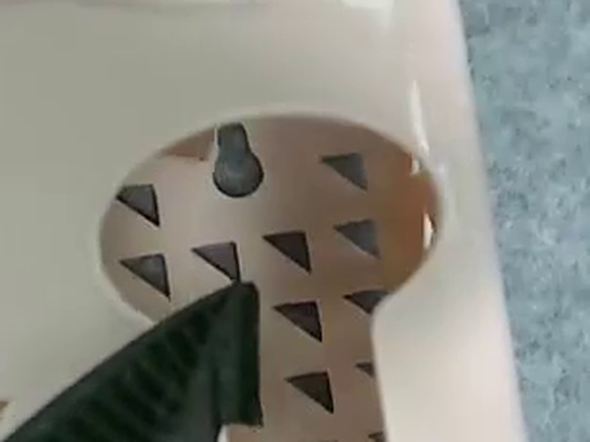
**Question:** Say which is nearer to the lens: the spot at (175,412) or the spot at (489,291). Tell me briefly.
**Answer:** It's the spot at (175,412).

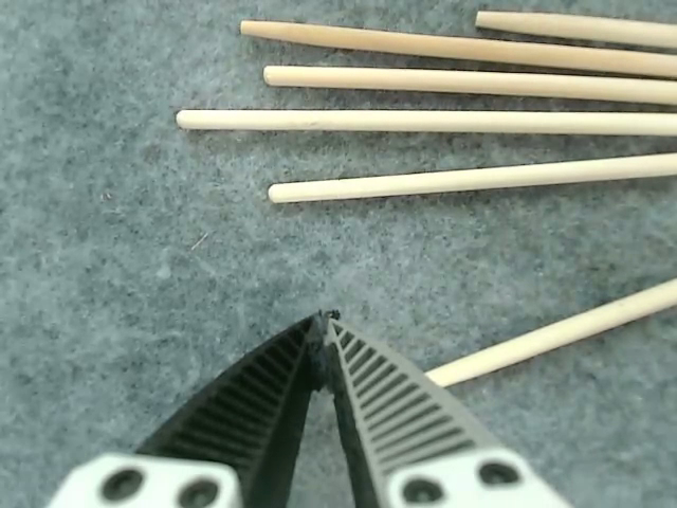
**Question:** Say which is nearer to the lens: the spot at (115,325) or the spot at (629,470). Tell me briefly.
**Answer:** It's the spot at (629,470).

